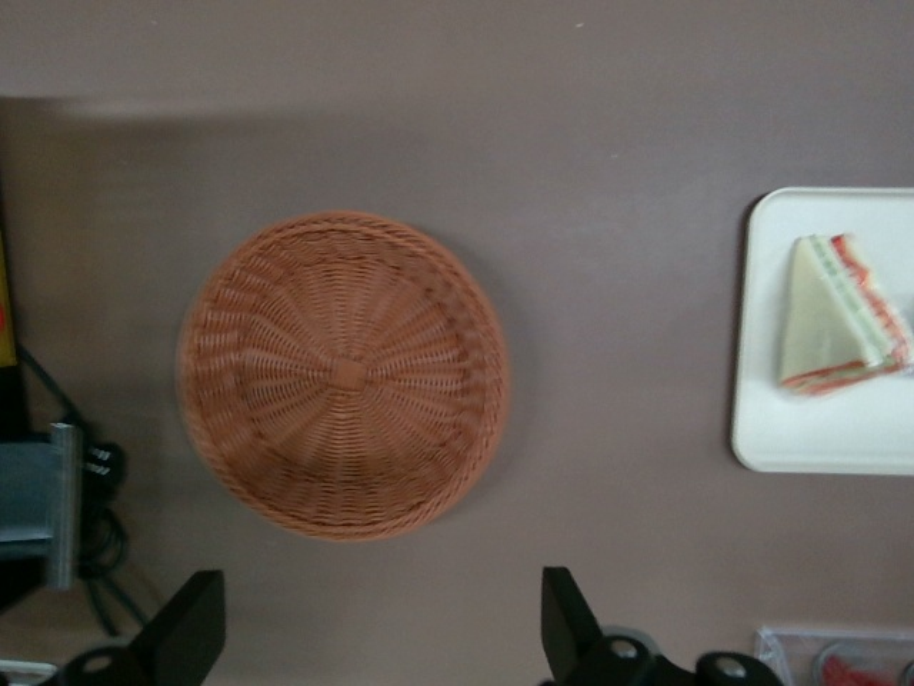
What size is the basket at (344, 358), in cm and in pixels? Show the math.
Physical size: about 29.1 cm
Opposite edges: (179, 375), (507, 375)
Size in pixels = 507 - 179 = 328 px
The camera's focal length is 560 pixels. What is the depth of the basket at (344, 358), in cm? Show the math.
Distance from the camera = focal length * physical size / size in pixels = 560 * 29.1 / 328 = 49.7 cm
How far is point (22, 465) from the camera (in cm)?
49.8
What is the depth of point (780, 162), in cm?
50.4
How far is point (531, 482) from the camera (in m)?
0.546
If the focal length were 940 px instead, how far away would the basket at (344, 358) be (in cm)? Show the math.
Distance from the camera = focal length * physical size / size in pixels = 940 * 29.1 / 328 = 83.4 cm
